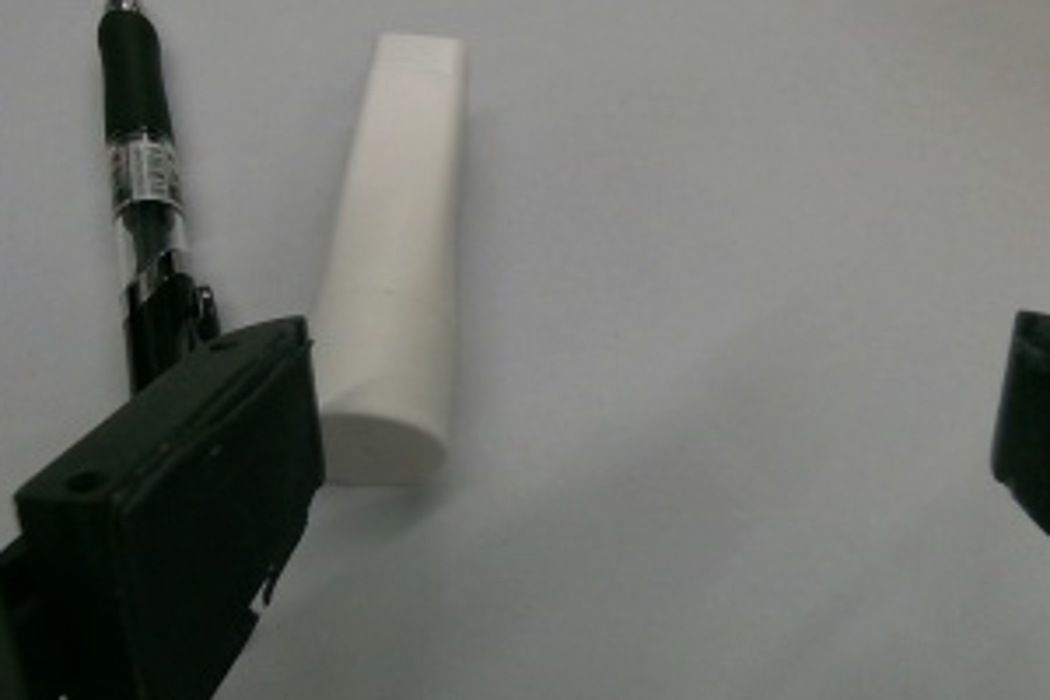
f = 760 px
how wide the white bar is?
20 mm
